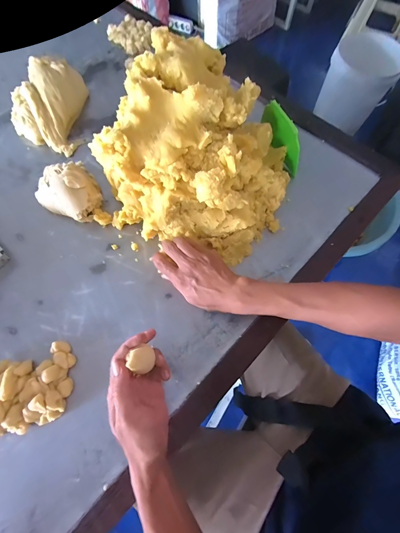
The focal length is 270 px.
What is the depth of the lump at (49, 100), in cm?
53.1
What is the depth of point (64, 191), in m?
0.443
